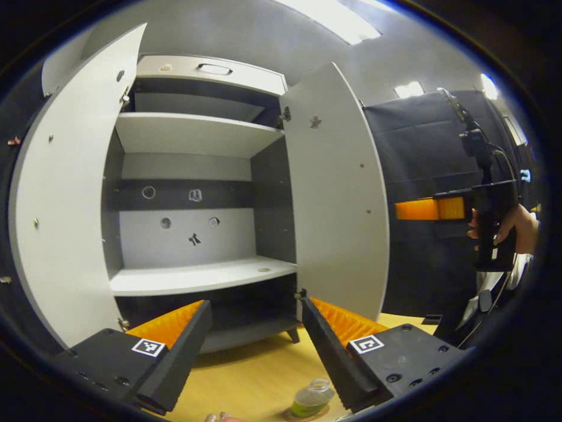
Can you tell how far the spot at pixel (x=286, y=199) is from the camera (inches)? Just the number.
21.7
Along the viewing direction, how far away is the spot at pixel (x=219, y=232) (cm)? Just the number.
64.5
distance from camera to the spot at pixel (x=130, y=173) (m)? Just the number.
0.475
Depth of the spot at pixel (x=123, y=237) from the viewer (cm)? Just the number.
44.8
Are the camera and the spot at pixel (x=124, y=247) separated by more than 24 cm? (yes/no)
Yes
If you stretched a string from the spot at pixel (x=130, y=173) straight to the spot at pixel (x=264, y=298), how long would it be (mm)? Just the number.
703
